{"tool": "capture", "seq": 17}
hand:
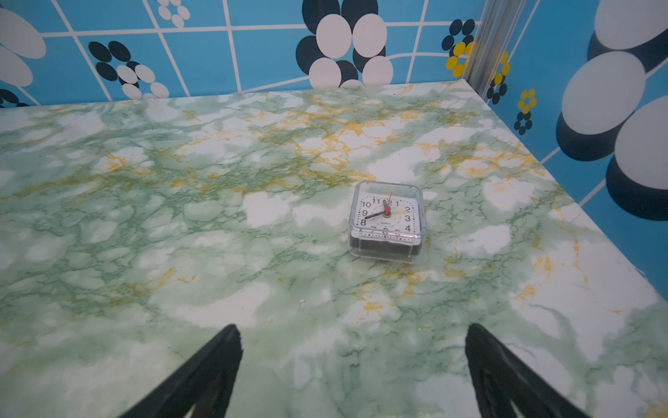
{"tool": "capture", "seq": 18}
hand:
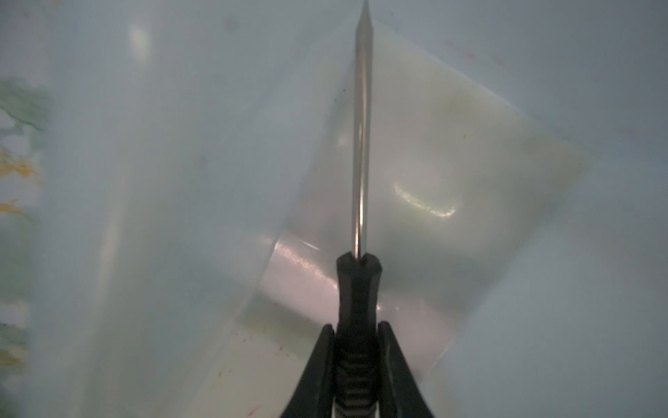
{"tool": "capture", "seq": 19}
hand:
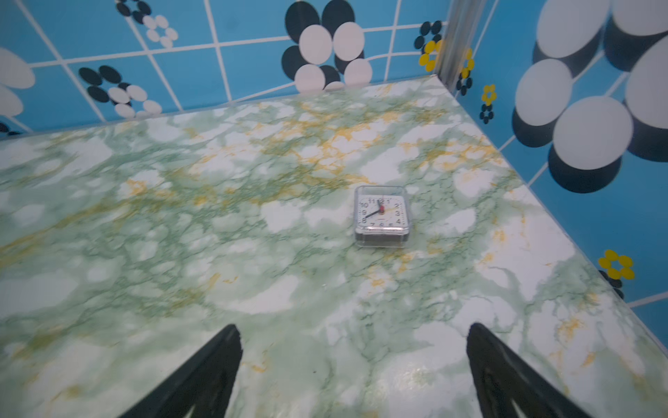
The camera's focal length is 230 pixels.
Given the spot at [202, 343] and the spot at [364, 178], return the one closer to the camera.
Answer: the spot at [202, 343]
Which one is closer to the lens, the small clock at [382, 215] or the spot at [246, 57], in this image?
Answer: the small clock at [382, 215]
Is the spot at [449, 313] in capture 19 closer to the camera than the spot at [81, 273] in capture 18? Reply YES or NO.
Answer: NO
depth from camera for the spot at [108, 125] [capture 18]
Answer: 10.3 cm
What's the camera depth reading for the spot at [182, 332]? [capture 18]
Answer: 13.0 cm
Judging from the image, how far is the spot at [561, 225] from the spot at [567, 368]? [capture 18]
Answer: 7.6 cm
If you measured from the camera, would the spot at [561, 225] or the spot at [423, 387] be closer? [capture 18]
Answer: the spot at [561, 225]
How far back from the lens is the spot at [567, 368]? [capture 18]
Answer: 11.9 cm
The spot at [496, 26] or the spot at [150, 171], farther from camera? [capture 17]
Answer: the spot at [496, 26]
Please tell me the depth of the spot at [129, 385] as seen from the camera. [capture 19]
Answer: 18.3 cm
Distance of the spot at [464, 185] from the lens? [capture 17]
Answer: 24.4 cm
